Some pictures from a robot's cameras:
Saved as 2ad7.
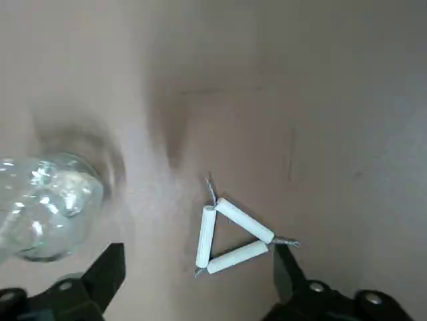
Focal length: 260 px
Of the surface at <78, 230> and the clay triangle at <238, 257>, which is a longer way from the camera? The clay triangle at <238, 257>
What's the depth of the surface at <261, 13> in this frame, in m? About 0.168 m
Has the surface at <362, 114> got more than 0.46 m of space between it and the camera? No
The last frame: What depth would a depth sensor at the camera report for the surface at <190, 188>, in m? About 0.213 m
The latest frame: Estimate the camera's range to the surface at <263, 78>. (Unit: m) About 0.182 m
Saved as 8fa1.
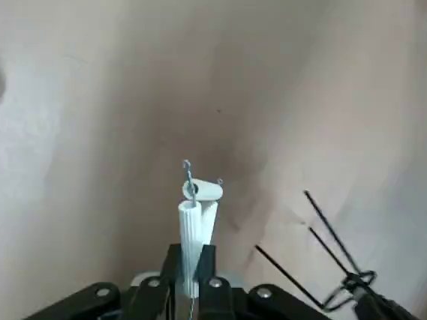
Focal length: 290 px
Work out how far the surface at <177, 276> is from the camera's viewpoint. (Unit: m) About 0.125 m
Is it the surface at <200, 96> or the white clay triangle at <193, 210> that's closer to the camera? The white clay triangle at <193, 210>
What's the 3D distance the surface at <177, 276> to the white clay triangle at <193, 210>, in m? About 0.032 m
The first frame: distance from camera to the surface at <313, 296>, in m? About 0.091 m
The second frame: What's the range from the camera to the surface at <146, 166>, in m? About 0.391 m
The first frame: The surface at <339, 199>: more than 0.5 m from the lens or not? No
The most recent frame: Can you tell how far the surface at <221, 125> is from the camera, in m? About 0.405 m
